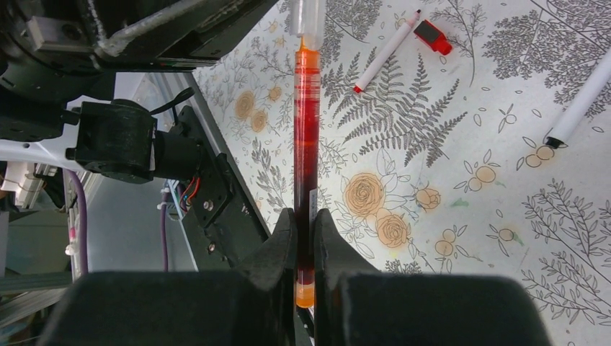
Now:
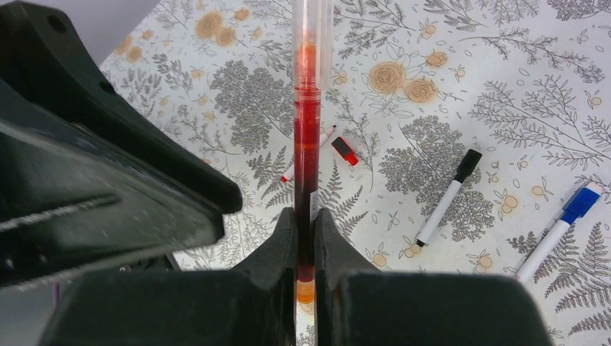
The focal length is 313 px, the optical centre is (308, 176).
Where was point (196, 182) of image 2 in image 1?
moved
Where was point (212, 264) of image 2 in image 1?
[284, 195]
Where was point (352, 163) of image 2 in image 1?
[444, 53]
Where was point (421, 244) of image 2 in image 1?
[554, 146]
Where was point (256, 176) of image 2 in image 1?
[327, 94]
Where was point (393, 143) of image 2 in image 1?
[507, 11]
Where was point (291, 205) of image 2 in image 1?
[366, 119]
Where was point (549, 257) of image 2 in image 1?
out of view
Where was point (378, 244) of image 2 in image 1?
[483, 154]
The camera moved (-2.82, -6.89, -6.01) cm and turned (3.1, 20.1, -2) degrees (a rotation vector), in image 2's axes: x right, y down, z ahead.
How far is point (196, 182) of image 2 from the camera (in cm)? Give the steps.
Match in image 1: it moved, so can't triangulate
Depth by eye ≈ 13.4 cm
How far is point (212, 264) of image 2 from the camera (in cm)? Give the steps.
Match in image 1: (284, 195)
Lens distortion: small
Corrected for the turn = (284, 195) rotated by (-3.1, -20.1, 2) degrees = (164, 212)
Shift in y = 212 - 264 = -52 px
Pixels from centre = 212 - 176 = 36 px
Depth = (focal length · move down - pixels from centre · move ahead) / shift = (313 · (-6.89) - 36 · (-6.01)) / (-52) = (-2156.57 - (-216.36)) / (-52) = -1940.21 / (-52) = 37.3 cm
